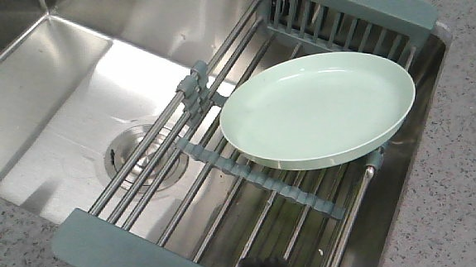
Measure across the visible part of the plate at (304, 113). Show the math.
Actual size ≈ 17.7 cm
Edges: (221, 126), (414, 96)
Apparent size = √((414 - 221)² + (126 - 96)²) = 195 px
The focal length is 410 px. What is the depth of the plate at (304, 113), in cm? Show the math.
Depth = focal length · actual size / apparent size = 410 · 17.7 / 195 = 37.2 cm
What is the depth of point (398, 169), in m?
0.338
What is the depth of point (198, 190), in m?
0.394
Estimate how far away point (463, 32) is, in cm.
41.8
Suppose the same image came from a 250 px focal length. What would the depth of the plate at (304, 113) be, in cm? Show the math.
Depth = focal length · actual size / apparent size = 250 · 17.7 / 195 = 22.7 cm
